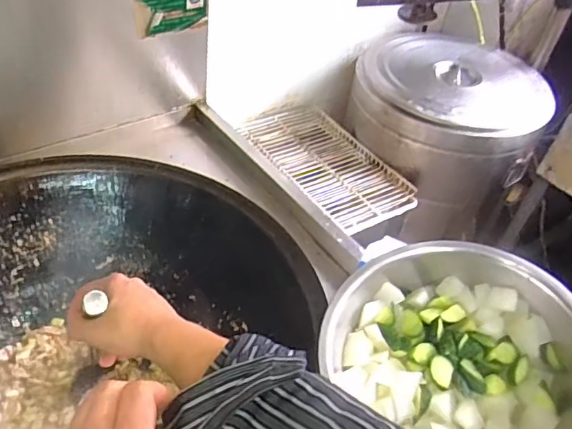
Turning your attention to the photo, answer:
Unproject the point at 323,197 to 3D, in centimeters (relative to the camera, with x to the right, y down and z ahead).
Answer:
(9.3, -3.8, 140.2)

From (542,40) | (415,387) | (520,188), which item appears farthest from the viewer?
(520,188)

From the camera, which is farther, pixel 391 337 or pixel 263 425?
pixel 391 337

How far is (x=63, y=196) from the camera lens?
3.517 ft

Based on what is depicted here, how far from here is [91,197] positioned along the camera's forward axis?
3.567 ft

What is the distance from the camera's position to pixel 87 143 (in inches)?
47.36

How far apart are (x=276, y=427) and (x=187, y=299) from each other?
785 millimetres

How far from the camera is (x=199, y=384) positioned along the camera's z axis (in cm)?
36.8

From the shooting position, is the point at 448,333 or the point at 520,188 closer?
the point at 448,333

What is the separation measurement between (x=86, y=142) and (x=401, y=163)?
82.2cm

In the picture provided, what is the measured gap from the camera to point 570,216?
2241mm

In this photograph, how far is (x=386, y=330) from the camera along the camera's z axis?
32.51 inches

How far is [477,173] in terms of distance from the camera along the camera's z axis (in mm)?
1515

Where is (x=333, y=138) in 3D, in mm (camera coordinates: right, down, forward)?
(133, -215, 1594)

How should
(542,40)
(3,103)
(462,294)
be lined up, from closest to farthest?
(462,294)
(3,103)
(542,40)

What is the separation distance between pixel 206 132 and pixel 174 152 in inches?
3.97

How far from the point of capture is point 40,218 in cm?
106.2

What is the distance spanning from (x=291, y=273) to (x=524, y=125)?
2.832ft

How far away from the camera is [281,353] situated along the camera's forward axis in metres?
0.386

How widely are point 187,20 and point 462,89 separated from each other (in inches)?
30.70

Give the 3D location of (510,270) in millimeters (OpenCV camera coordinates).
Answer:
(338, 89, 825)

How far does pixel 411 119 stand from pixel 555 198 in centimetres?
114.1

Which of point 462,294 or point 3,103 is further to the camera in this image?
point 3,103
